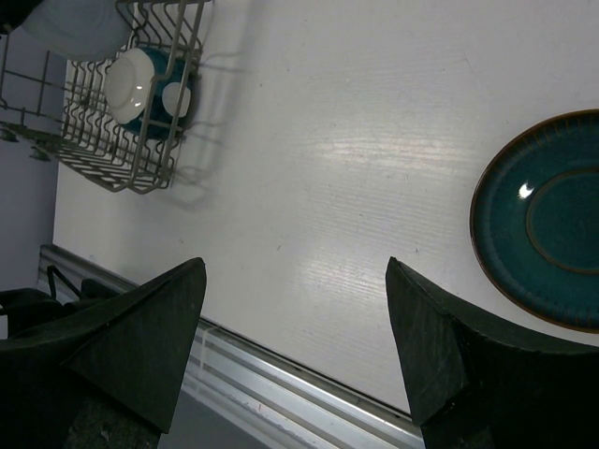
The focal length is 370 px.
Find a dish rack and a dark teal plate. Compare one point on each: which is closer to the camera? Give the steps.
Dish rack: pixel (117, 159), depth ~ 56.3 cm
Dark teal plate: pixel (535, 201), depth ~ 25.3 cm
Comparison: 25.3 < 56.3
Closer to the camera: dark teal plate
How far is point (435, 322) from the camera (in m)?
0.090
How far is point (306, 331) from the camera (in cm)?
36.8
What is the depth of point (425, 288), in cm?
10.8
